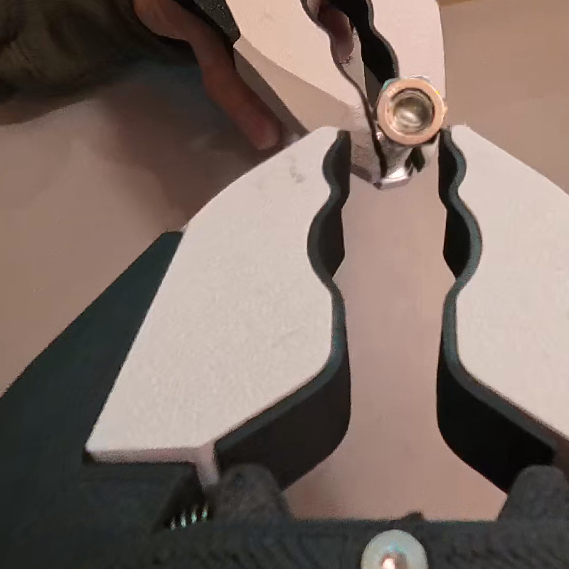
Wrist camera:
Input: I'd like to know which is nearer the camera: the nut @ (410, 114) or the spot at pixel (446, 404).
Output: spot at pixel (446, 404)
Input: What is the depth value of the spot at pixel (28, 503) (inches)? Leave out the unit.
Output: 3
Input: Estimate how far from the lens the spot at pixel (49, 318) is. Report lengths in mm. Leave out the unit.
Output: 270
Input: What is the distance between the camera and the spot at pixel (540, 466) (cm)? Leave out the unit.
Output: 7
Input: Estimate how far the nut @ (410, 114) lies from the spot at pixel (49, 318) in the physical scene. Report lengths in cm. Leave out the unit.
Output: 19
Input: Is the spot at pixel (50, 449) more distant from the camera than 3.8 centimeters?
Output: yes
